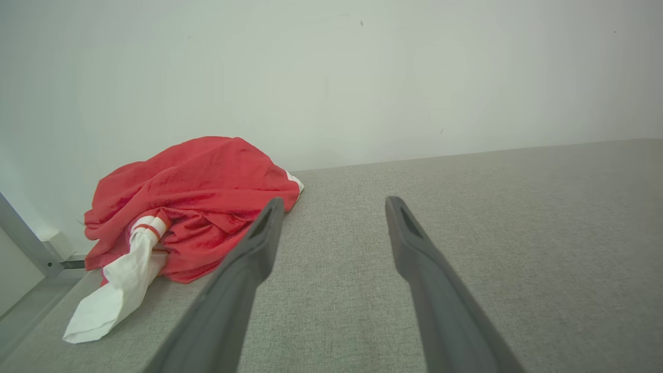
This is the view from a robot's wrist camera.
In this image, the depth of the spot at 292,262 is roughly 271 millimeters.
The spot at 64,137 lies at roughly 635 millimeters from the camera.
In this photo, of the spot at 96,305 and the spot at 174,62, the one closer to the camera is the spot at 96,305.
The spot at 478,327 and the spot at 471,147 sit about 702 millimeters from each other.
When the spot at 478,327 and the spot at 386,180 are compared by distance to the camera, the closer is the spot at 478,327.
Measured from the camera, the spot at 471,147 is 654 millimeters away.
